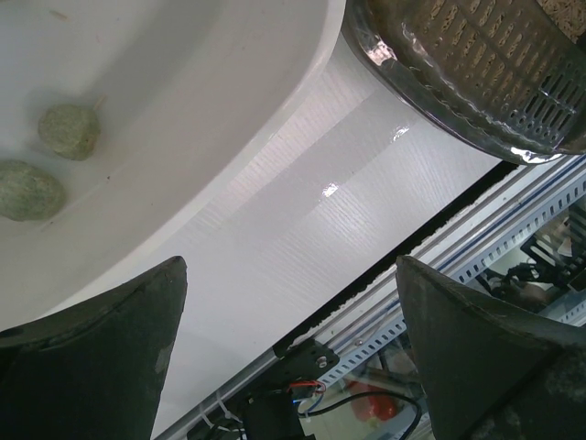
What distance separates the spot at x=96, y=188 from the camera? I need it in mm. 211 millimetres.
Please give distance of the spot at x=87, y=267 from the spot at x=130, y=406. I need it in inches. 4.1 inches.
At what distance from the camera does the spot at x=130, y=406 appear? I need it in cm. 9.8 centimetres.
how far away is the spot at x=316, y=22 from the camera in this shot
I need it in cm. 14.1 centimetres.
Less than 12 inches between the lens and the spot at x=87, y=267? Yes.
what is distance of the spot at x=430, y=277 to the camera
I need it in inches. 4.5 inches.
